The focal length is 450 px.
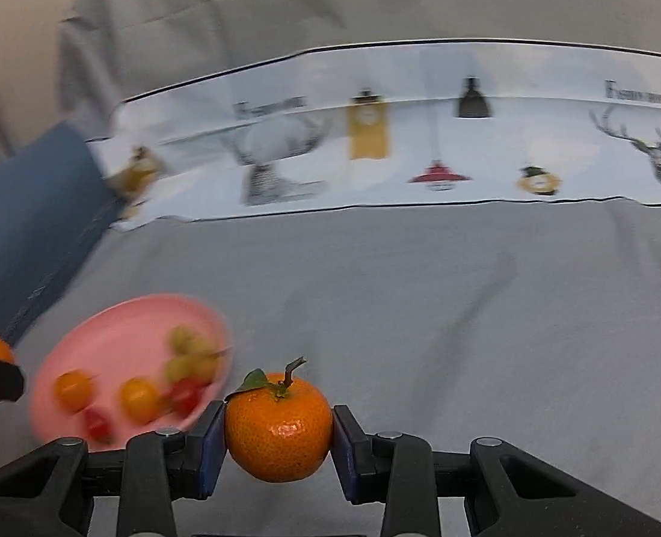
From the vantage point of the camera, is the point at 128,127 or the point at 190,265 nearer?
the point at 190,265

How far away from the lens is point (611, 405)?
0.950ft

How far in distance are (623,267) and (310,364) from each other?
34.1cm

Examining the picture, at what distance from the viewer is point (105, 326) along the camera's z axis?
0.430 metres

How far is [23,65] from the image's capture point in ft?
2.743

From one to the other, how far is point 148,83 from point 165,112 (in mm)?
58

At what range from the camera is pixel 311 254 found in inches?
19.95

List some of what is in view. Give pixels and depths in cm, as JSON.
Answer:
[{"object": "plate", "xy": [116, 339], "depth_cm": 42.2}, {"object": "leafy mandarin", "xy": [279, 430], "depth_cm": 11.4}]

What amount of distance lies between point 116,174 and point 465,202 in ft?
1.670

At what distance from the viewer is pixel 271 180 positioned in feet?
2.120

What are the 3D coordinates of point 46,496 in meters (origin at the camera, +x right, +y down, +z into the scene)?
(-0.048, 0.038, 0.058)

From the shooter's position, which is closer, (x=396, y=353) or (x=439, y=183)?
(x=396, y=353)

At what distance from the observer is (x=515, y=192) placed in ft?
1.776

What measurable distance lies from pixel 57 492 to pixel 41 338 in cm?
46.4

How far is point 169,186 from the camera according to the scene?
2.286 ft

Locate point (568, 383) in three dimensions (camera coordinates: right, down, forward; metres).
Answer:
(0.191, 0.085, 0.314)

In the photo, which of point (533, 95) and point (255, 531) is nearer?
point (255, 531)

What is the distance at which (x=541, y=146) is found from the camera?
0.609 m
